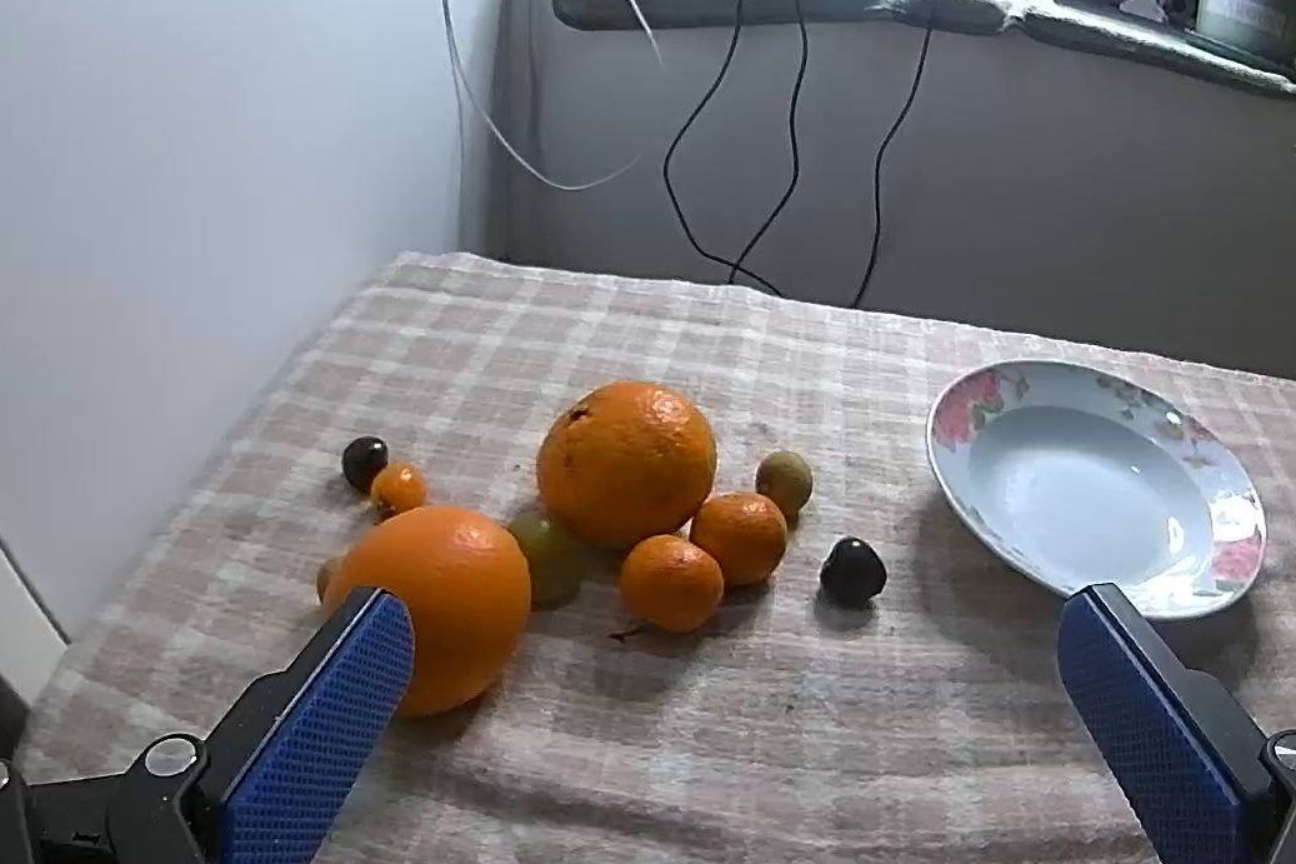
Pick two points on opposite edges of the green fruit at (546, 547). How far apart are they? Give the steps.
Real size ~ 3.7 cm
Edges: (534, 510), (565, 601)
Apparent size = sqrt((565 - 534)**2 + (601 - 510)**2) = 96 px
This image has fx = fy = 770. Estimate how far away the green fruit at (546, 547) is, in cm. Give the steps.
Depth = focal length * real size / apparent size = 770 * 3.7 / 96 = 29.7 cm
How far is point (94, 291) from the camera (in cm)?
24.3
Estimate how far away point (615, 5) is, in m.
0.633
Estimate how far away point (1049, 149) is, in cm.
68.2
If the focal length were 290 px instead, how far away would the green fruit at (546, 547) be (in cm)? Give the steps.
Depth = focal length * real size / apparent size = 290 * 3.7 / 96 = 11.2 cm
